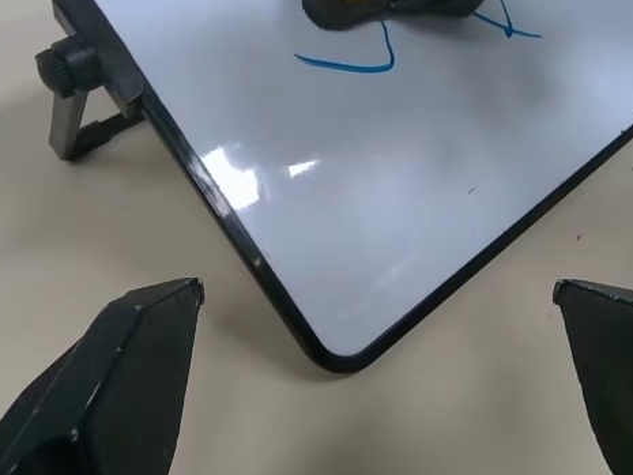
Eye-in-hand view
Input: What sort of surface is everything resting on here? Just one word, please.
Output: Tabletop
Input: depth of the point at (162, 396)
In cm, please. Use a full sentence.
Output: The z-distance from the camera to the point at (162, 396) is 8.1 centimeters.
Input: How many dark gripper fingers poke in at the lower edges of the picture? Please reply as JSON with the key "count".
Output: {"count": 2}
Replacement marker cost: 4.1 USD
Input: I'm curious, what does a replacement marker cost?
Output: A replacement marker costs 4.1 USD.
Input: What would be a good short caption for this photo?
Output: Whiteboard with blue marker strokes
